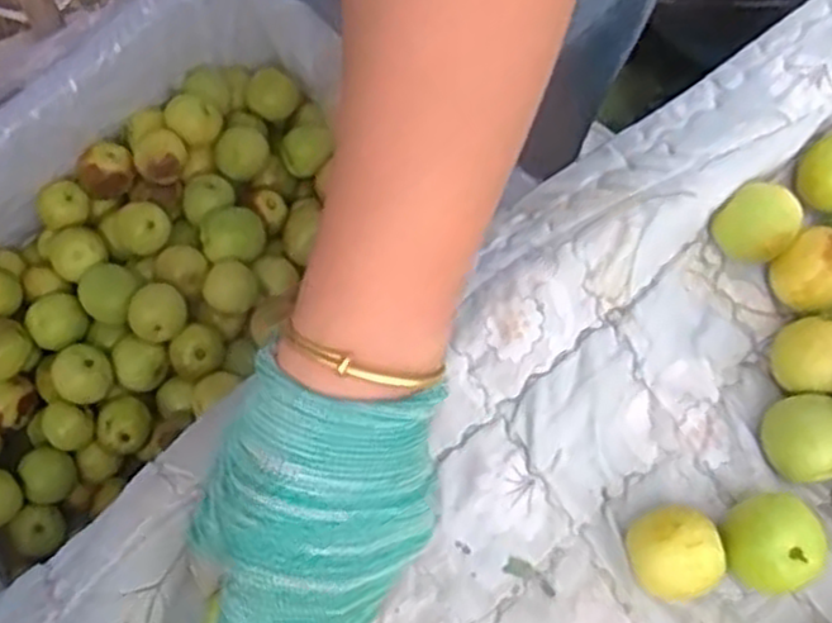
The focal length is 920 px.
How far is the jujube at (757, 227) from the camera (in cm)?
39.0
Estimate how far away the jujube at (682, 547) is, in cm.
35.9
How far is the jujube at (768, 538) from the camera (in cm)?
35.8
